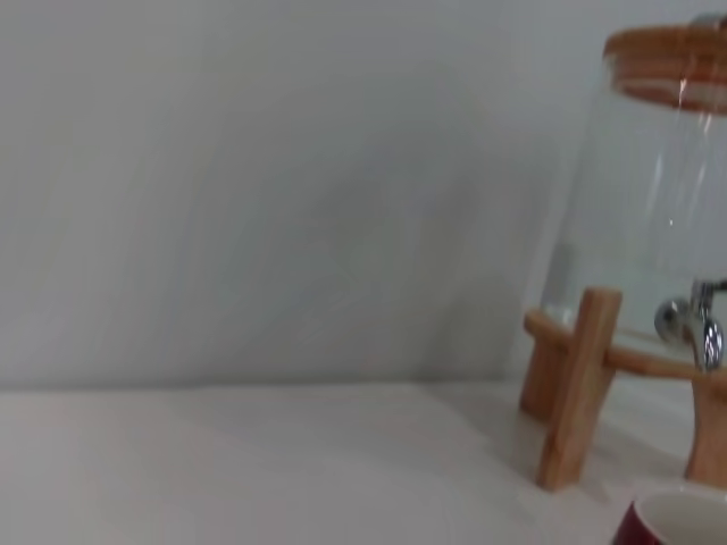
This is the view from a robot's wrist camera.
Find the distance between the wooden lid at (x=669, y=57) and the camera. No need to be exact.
45 centimeters
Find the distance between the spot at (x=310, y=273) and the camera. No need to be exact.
55 centimeters
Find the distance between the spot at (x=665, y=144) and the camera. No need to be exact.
49 centimeters
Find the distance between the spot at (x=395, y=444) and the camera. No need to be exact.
49 centimeters
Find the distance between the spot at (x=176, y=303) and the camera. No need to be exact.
50 centimeters
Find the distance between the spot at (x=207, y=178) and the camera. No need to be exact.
48 centimeters
